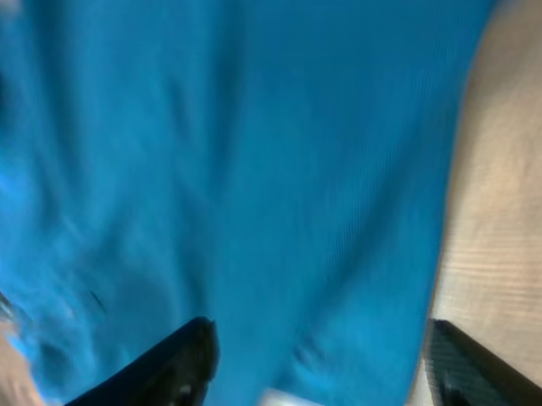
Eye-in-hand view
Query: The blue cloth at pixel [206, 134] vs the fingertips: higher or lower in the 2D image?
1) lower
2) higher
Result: 2)
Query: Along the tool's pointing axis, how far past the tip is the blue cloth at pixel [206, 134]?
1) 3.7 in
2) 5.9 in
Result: 2)
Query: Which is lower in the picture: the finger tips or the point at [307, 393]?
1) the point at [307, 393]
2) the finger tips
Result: 1)
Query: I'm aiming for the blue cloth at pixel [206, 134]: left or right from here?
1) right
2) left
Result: 2)
